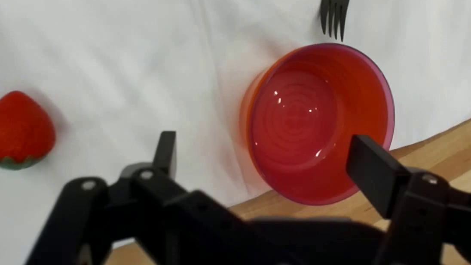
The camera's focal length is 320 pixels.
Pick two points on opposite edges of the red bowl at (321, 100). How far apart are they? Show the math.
Physical size ≈ 12.5 cm
Opposite edges: (258, 171), (383, 75)
Apparent size = √((383 − 258)² + (171 − 75)²) = 158 px
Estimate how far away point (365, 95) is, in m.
0.26
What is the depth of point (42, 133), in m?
0.21
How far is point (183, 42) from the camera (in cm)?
25.0
